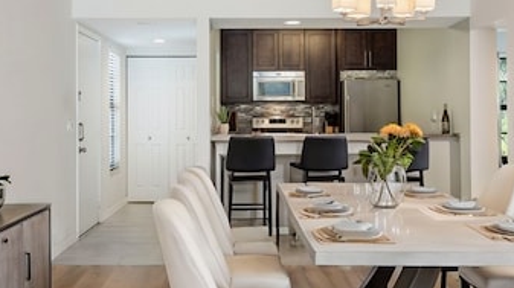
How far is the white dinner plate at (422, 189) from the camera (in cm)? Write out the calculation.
Endpoints: (407, 191), (438, 191)
True size ≈ 18.8 cm
Size in pixels = 438 − 407 = 31 px
Focal length ≈ 550 px
Depth = focal length × true size ÷ size in pixels = 550 × 18.8 ÷ 31 = 333.5 cm
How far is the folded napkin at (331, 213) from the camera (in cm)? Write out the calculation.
Endpoints: (303, 212), (353, 213)
True size ≈ 24.0 cm
Size in pixels = √((353 − 303)² + (213 − 212)²) = 50 px
Depth = focal length × true size ÷ size in pixels = 550 × 24.0 ÷ 50 = 264.0 cm
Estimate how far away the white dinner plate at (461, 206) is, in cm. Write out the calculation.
Endpoints: (441, 205), (480, 207)
True size ≈ 19.7 cm
Size in pixels = √((480 − 441)² + (207 − 205)²) = 39 px
Depth = focal length × true size ÷ size in pixels = 550 × 19.7 ÷ 39 = 277.8 cm
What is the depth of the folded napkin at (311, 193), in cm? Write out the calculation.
Endpoints: (288, 193), (328, 195)
True size ≈ 24.0 cm
Size in pixels = √((328 − 288)² + (195 − 193)²) = 40 px
Depth = focal length × true size ÷ size in pixels = 550 × 24.0 ÷ 40 = 330.0 cm
